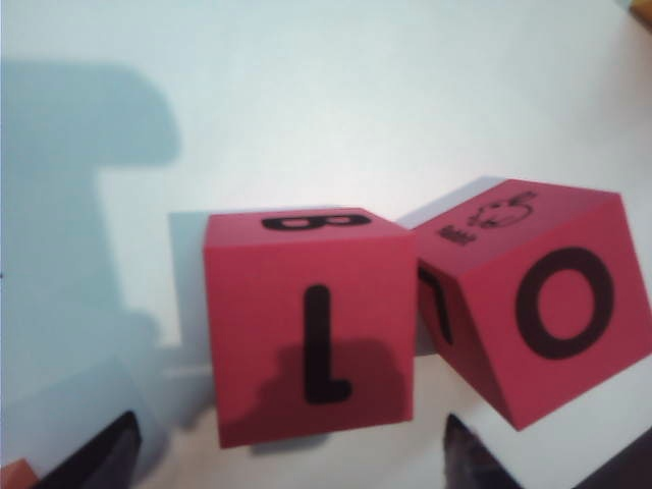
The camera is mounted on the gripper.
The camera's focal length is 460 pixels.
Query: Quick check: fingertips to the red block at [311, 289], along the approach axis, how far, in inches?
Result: 1.1in
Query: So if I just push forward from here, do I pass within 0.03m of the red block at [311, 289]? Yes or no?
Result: yes
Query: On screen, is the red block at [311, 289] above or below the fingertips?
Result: above
